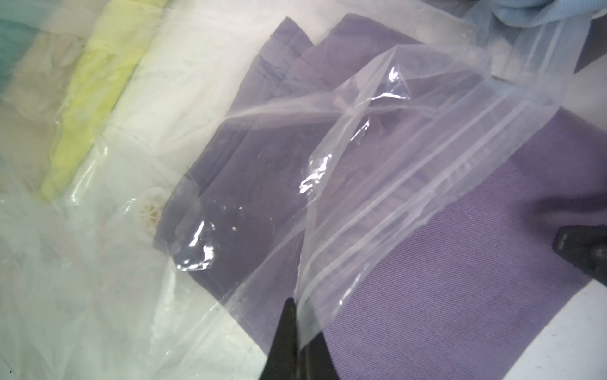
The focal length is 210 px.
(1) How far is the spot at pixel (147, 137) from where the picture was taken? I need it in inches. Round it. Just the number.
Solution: 9
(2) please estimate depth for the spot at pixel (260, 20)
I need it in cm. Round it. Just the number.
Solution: 22
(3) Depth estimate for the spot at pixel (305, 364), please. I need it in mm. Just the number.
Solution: 62
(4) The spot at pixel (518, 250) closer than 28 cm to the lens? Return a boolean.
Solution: true
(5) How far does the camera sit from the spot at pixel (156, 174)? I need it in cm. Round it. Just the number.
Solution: 22
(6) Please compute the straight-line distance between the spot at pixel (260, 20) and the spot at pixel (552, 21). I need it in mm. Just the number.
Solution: 229
